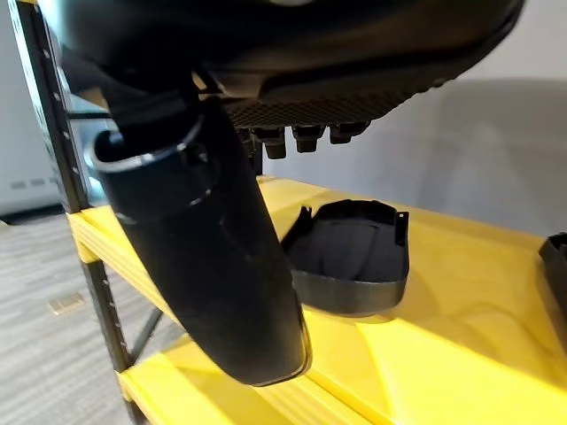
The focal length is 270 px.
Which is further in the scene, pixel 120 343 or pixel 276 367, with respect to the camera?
pixel 120 343

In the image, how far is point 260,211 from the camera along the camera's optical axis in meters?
0.070

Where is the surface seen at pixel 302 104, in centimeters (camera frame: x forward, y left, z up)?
(6.9, -0.5, 3.0)

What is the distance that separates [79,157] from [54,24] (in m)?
0.580

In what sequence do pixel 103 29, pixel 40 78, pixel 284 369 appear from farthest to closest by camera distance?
pixel 40 78 → pixel 284 369 → pixel 103 29

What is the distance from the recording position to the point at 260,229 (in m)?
0.069

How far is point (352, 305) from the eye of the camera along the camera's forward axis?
20.6 cm

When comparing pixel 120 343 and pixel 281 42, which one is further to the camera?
pixel 120 343

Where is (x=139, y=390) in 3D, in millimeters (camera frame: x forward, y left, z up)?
(607, 324, -388)

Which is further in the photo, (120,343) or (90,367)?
(90,367)

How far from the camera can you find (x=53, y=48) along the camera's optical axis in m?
0.442

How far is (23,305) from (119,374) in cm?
97.0

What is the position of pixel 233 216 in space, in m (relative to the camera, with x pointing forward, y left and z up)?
(0.062, 0.011, 0.001)

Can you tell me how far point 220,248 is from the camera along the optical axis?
62 mm

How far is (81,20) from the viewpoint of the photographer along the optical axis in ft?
0.139

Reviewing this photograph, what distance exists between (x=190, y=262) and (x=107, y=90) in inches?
1.51

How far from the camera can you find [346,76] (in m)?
0.053

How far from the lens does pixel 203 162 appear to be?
0.185ft

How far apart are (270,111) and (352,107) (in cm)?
2.2

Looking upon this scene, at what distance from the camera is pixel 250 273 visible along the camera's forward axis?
0.068m

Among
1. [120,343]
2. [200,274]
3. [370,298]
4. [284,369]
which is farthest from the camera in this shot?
[120,343]

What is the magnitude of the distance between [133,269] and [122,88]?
374 mm

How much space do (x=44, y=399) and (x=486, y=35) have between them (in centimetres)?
121.0
